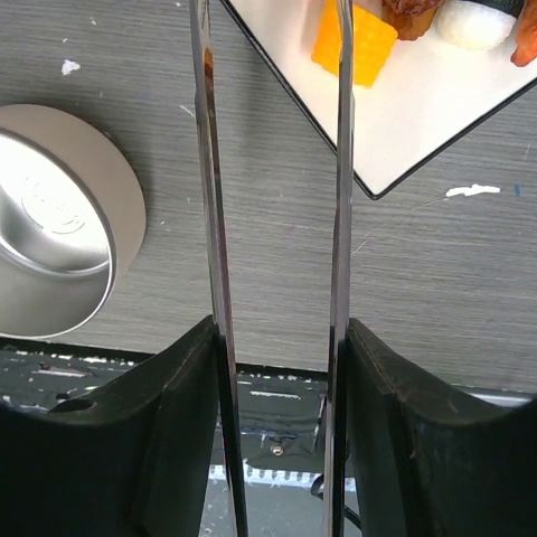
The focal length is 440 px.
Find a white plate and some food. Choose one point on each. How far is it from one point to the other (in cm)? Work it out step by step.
White plate: at (434, 90), depth ≈ 21.7 cm
Food: at (477, 25), depth ≈ 18.4 cm
Difference in the image plane ≈ 1.6 cm
Depth difference = 21.7 - 18.4 = 3.3 cm
Straight-line distance = sqrt(difference in the image plane^2 + depth difference^2) = sqrt(1.6^2 + 3.3^2) = 3.7 cm
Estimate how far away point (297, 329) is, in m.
0.31
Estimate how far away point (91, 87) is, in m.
0.23
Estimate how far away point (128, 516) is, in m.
0.07
